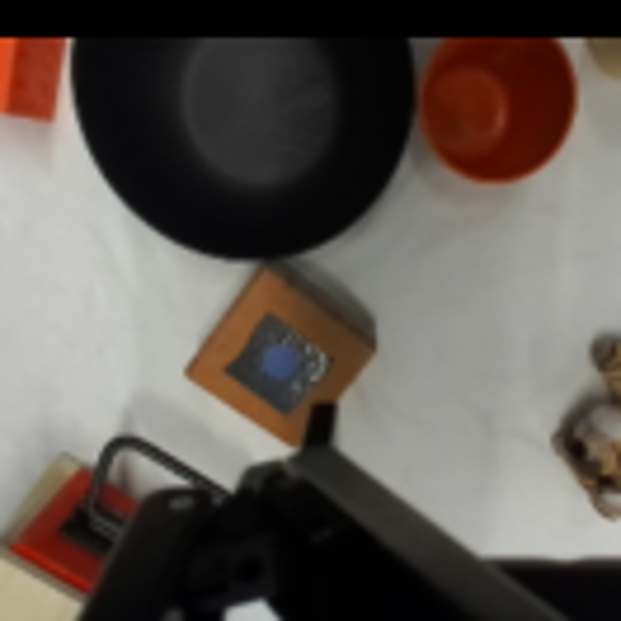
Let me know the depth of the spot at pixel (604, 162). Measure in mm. Roughly 362 mm.
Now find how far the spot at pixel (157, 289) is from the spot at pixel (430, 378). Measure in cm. 19.8 cm or so.
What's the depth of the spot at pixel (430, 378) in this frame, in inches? It's 15.7 in away.
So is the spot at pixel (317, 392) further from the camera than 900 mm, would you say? No
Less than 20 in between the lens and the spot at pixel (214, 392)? Yes
